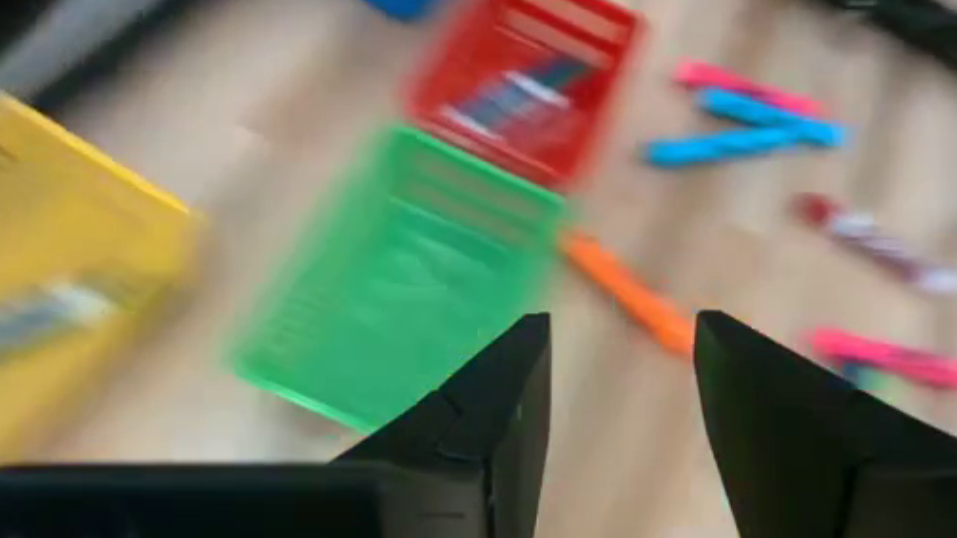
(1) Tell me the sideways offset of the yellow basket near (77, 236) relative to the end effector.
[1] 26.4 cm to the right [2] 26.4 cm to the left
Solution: [2]
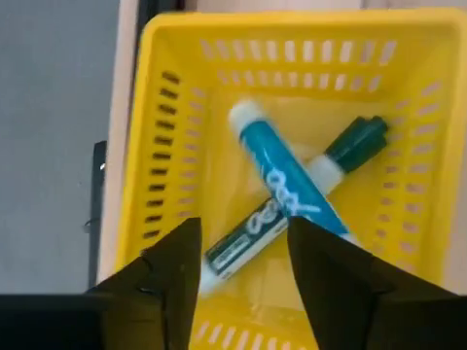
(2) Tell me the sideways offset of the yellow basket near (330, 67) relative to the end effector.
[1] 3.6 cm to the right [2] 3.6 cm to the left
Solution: [1]
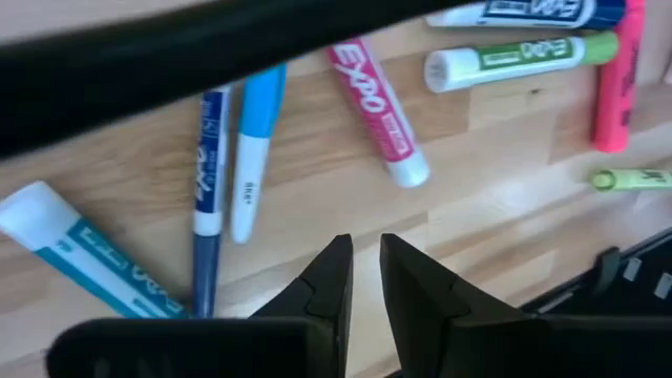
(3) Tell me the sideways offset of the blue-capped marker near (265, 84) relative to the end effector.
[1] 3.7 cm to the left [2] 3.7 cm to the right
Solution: [1]
